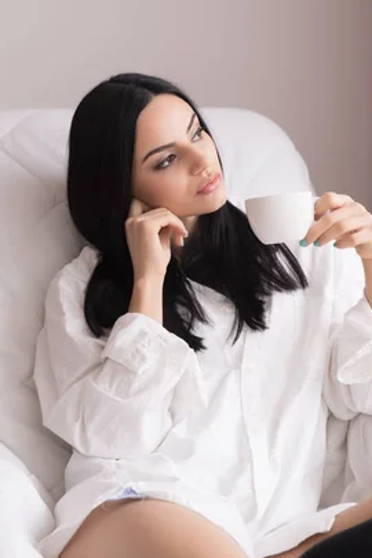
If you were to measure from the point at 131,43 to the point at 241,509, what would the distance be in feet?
4.15

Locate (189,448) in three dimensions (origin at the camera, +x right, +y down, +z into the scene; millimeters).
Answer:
(5, 257, 1483)

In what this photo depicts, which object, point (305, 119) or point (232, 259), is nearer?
point (232, 259)

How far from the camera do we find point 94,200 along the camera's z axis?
164cm

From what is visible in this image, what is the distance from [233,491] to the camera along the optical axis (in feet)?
4.90

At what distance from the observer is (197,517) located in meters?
1.24

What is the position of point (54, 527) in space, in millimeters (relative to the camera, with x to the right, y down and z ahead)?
(-189, 357, 1410)

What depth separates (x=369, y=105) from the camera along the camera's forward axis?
7.95ft

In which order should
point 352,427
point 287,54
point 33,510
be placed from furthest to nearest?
point 287,54
point 352,427
point 33,510

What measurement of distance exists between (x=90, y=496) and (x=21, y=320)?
414 millimetres

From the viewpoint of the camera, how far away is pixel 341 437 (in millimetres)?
1667

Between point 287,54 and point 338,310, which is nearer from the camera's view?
point 338,310

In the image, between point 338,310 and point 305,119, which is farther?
point 305,119

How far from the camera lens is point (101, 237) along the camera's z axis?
1.66m

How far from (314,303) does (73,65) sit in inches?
38.2

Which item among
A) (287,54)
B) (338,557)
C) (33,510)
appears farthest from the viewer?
(287,54)

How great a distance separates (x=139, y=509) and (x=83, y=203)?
598 mm

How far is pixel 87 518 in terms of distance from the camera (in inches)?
51.7

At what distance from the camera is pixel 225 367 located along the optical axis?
1.61 m

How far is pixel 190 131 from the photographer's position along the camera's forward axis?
1604 mm

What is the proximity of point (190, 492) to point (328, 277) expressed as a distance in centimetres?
52

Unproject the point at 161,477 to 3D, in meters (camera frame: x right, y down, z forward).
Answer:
(-0.03, 0.28, 1.40)

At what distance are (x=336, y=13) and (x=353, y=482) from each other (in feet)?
4.10
